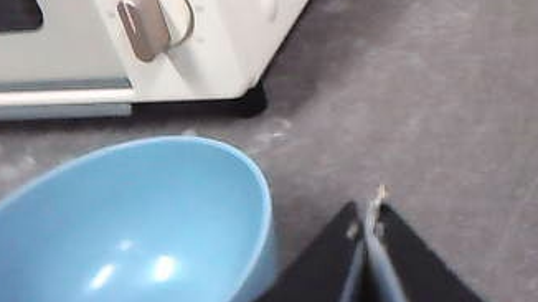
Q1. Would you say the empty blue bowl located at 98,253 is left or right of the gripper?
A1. left

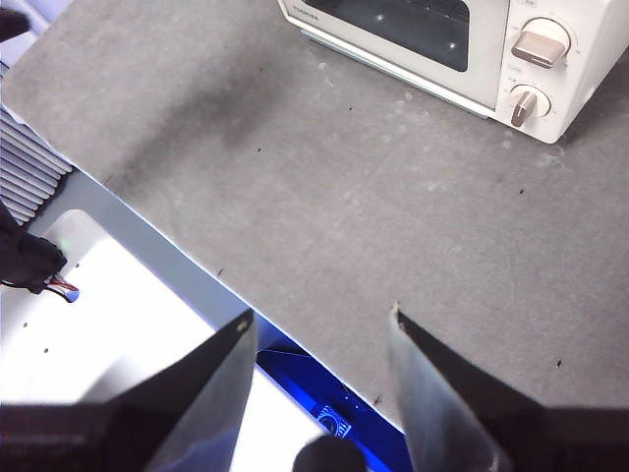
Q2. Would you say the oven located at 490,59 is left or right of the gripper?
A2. right

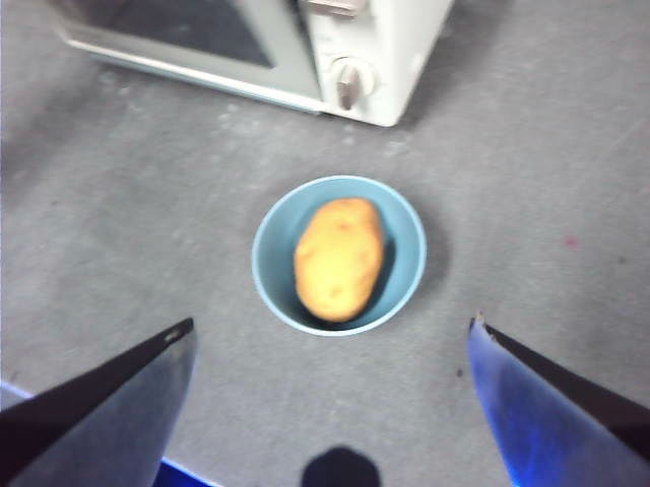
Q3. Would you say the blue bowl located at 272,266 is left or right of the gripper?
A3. left

